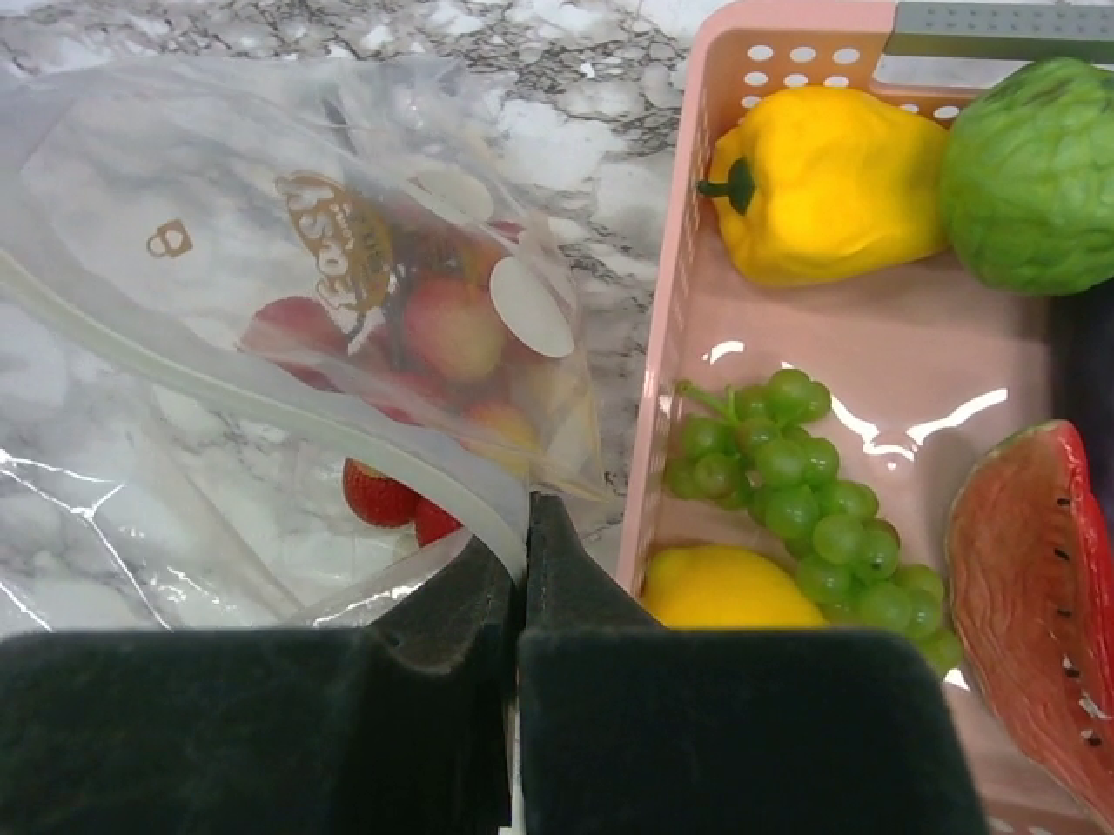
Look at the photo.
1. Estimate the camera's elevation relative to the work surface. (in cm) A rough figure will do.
32
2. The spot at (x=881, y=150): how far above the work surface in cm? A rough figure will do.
6
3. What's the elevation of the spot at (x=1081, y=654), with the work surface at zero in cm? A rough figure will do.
5
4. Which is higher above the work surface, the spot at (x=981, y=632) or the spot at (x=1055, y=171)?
spot at (x=1055, y=171)
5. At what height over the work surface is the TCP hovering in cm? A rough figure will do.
17
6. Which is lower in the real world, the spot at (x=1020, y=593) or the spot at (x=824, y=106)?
spot at (x=1020, y=593)
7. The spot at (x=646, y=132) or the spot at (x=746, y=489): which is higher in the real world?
spot at (x=746, y=489)
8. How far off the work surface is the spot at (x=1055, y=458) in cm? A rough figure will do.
6
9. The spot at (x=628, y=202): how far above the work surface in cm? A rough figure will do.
0
